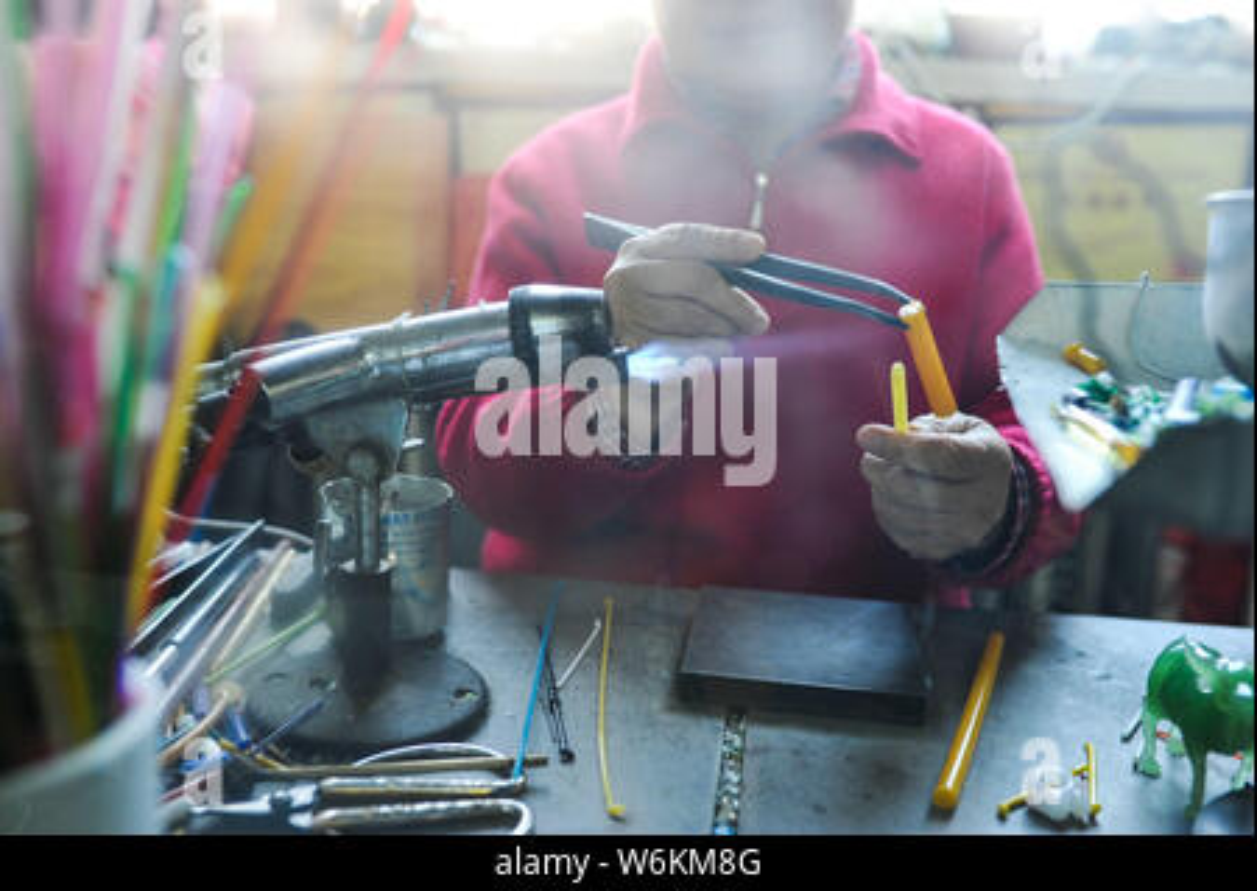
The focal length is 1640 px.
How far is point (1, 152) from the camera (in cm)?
70.8
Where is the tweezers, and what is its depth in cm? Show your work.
Location: (775, 275)
Opposite edges: (585, 227), (912, 303)
Size in pixels = sqrt((912 - 585)^2 + (303 - 227)^2) = 336 px
Real size: about 22.1 cm
Depth = focal length * real size / size in pixels = 1640 * 22.1 / 336 = 107.9 cm
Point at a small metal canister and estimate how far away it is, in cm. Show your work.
Location: (417, 554)
Opposite edges: (412, 476), (423, 638)
Size in pixels = sqrt((423 - 412)^2 + (638 - 476)^2) = 162 px
Real size: about 11.3 cm
Depth = focal length * real size / size in pixels = 1640 * 11.3 / 162 = 114.4 cm
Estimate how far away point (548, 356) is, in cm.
102.9
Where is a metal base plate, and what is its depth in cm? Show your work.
Location: (805, 657)
Opposite edges: (685, 643), (928, 674)
Size in pixels = sqrt((928 - 685)^2 + (674 - 643)^2) = 245 px
Real size: about 16.1 cm
Depth = focal length * real size / size in pixels = 1640 * 16.1 / 245 = 107.8 cm
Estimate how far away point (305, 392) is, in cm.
100.0
